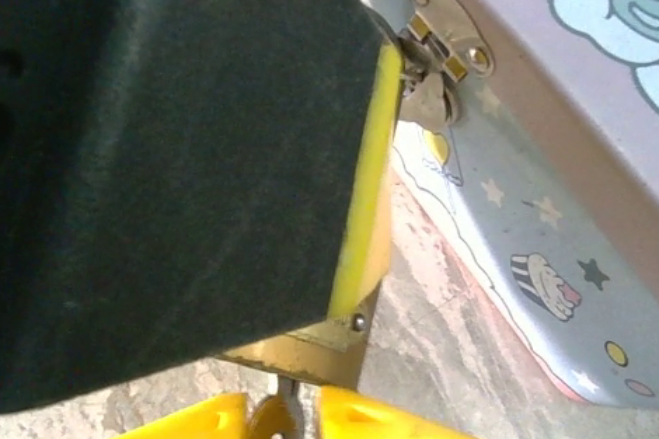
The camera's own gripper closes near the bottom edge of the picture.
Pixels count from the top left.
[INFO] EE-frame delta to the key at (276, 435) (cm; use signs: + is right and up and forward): -0.1, -0.4, +0.0
